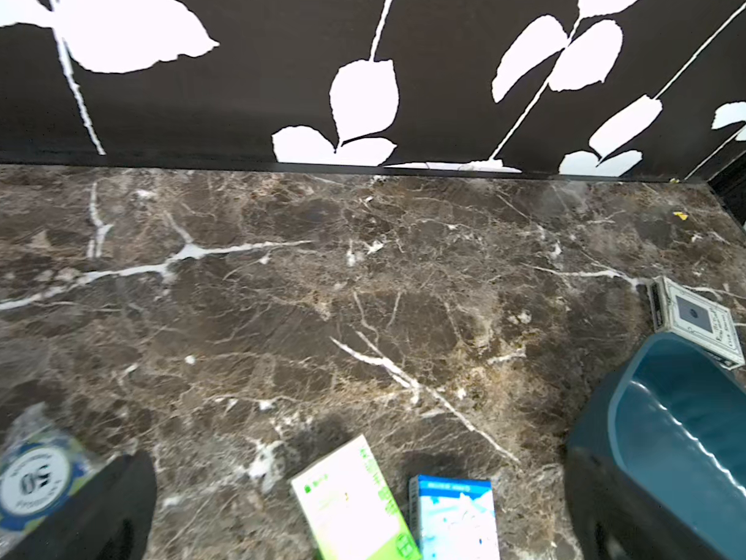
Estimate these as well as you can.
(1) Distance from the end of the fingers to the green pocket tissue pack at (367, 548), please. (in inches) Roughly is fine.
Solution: roughly 7 inches
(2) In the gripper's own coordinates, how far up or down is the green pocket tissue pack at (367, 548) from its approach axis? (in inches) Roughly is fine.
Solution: down: 7 inches
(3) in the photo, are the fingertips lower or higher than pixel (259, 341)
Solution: lower
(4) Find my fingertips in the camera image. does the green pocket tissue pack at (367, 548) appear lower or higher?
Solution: lower
